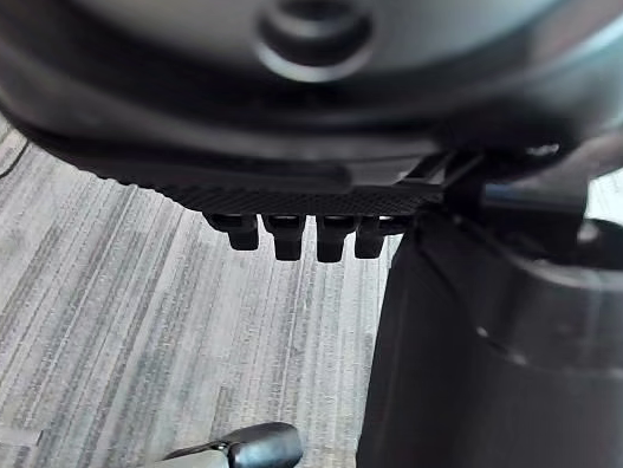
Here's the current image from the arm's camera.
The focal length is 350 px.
Q: Okay, the spot at (105, 236) versus the spot at (123, 389): which one's closer to the camera? Use a full sentence.
A: When the spot at (105, 236) and the spot at (123, 389) are compared by distance to the camera, the closer is the spot at (123, 389).
Q: So how far is the spot at (123, 389) from the spot at (313, 390)? Use a full sentence.
A: The 3D distance between the spot at (123, 389) and the spot at (313, 390) comes to 295 mm.
Q: How distant is the spot at (140, 201) from the spot at (605, 209)? Use a full sentence.
A: As the crow flies, the spot at (605, 209) to the spot at (140, 201) is 1177 mm.
Q: Which is further off, the spot at (605, 209) or the spot at (163, 292)? Use a full sentence.
A: Between the spot at (605, 209) and the spot at (163, 292), the greater distance from the camera belongs to the spot at (605, 209).
Q: How much distance separates the camera from the spot at (335, 374)? Use a full sentence.
A: The scene depth at the spot at (335, 374) is 587 mm.
Q: How far back from the lens is the spot at (313, 390)? Use a full sentence.
A: From the look of it, the spot at (313, 390) is 566 mm from the camera.
Q: How far does the camera sit from the spot at (140, 201)? Use a full sentence.
A: In this image, the depth of the spot at (140, 201) is roughly 664 mm.
